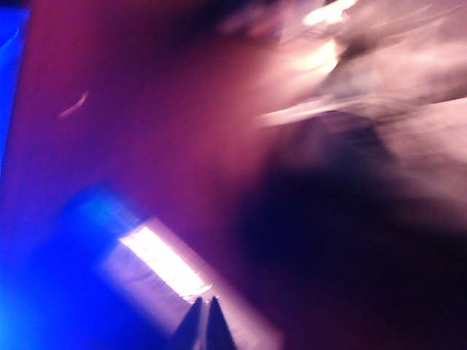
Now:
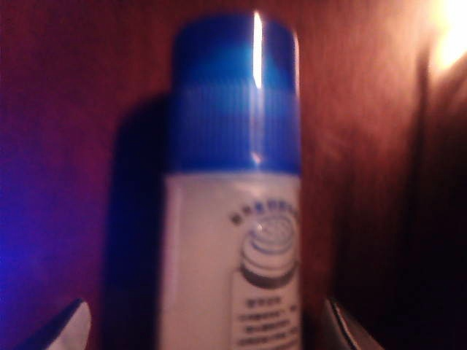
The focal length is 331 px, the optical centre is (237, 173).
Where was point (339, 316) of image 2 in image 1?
on the gripper
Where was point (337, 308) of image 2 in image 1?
on the gripper
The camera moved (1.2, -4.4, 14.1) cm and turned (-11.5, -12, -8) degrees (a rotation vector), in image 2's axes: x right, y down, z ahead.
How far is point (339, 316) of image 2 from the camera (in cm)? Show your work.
Match in image 1: it moves with the camera, so can't triangulate
Depth: about 8.9 cm
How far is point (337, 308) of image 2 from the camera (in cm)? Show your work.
Match in image 1: it moves with the camera, so can't triangulate
Depth: about 9.3 cm
